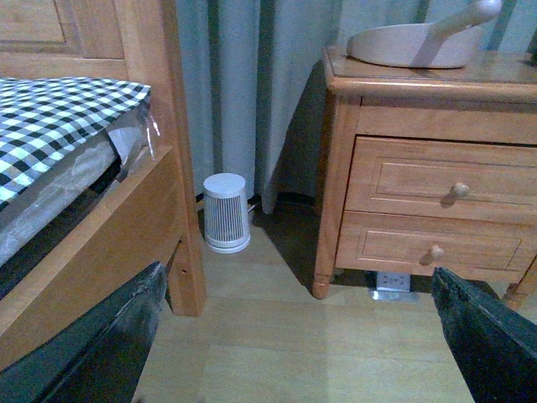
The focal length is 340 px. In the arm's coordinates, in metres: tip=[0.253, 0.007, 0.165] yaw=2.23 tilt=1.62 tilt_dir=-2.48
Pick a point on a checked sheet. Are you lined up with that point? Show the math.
Checked sheet: pixel (59, 117)
Where the gripper would land if lowered vertically: below the image
Error right in the image ≈ -0.210 m
Error up in the image ≈ 0.244 m
Image right, in the arm's axes = (cos(yaw), sin(yaw)) = (cos(2.23), sin(2.23)) = (-0.612, 0.790)
Image up, in the arm's axes = (-sin(yaw), cos(yaw)) = (-0.790, -0.612)
Move = error right × image right + error up × image up = -0.210 × (-0.612, 0.790) + 0.244 × (-0.790, -0.612) = (-0.064, -0.315) m
Target = tip + move = (0.253, 0.007) + (-0.064, -0.315) = (0.189, -0.308) m
Length of the move = √((-0.064)² + (-0.315)²) = 0.321 m
Lined up (within 0.02 m)? 0.321 ≥ 0.02, so no
